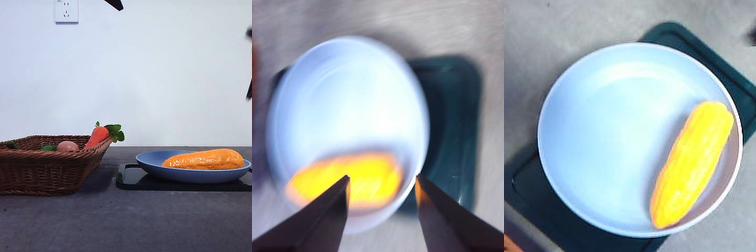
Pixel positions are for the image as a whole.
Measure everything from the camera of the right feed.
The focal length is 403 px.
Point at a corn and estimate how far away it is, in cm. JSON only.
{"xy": [693, 161], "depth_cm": 39.4}
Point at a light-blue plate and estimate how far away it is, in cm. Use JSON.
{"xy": [604, 131], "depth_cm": 42.8}
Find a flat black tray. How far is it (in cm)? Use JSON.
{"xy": [747, 100], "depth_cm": 46.5}
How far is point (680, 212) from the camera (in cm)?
39.1
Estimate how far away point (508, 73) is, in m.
0.43
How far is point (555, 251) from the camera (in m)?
0.39
